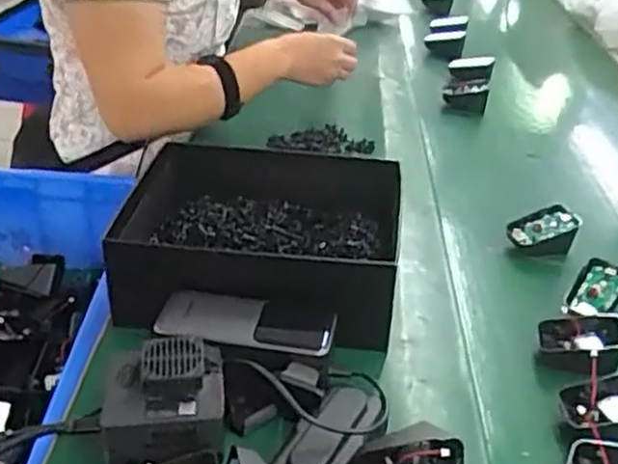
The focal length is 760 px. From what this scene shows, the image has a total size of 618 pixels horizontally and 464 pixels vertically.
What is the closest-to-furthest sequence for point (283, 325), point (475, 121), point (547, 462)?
point (547, 462) < point (283, 325) < point (475, 121)

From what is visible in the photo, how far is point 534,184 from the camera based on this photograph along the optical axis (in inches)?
40.45

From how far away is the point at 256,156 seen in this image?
754 mm

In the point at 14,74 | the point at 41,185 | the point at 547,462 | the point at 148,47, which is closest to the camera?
the point at 547,462

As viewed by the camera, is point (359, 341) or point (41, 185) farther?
point (41, 185)

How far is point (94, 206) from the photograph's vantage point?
91.9 centimetres

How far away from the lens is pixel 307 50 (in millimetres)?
967

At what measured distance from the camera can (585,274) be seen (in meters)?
0.685

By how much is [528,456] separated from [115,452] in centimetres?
28.8

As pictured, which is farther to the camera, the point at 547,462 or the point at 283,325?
the point at 283,325

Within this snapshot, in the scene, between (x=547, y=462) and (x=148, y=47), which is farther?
(x=148, y=47)

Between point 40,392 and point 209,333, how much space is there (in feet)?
0.891

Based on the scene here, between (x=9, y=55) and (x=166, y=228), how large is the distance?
3.135 ft

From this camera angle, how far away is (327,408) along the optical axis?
21.42 inches

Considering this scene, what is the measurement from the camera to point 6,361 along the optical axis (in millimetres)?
759

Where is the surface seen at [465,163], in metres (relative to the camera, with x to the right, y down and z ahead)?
(0.222, -0.097, 1.068)

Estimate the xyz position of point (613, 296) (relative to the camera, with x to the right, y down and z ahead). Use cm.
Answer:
(27.6, 5.8, 68.0)

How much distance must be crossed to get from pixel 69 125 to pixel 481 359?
644 millimetres

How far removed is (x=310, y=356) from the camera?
54.7 centimetres

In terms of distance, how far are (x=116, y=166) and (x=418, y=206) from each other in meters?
0.410

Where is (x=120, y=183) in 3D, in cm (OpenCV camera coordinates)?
(-22.5, -5.8, 91.4)

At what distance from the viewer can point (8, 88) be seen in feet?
5.036

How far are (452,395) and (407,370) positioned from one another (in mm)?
44
